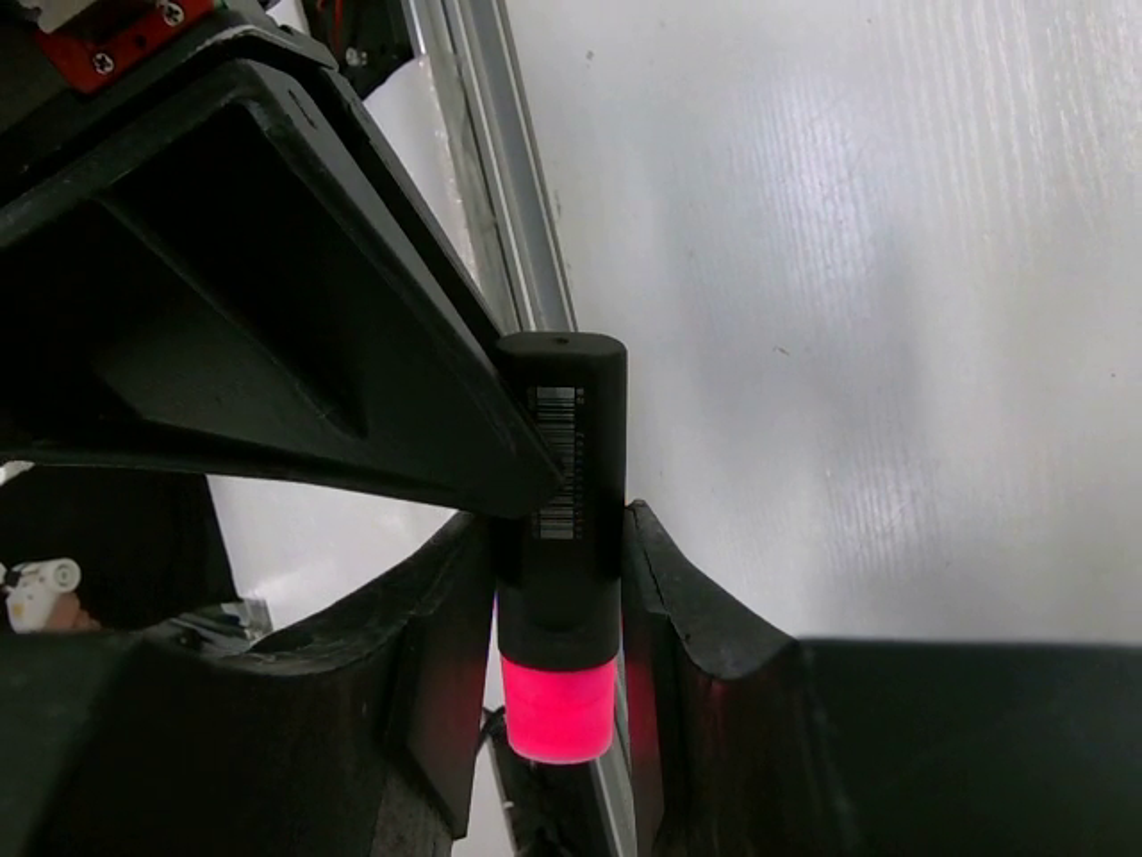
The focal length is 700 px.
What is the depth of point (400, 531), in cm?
52.4
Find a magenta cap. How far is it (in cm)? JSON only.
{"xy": [561, 713], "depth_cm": 15.9}
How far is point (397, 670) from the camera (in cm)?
6.8
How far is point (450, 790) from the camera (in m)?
0.090
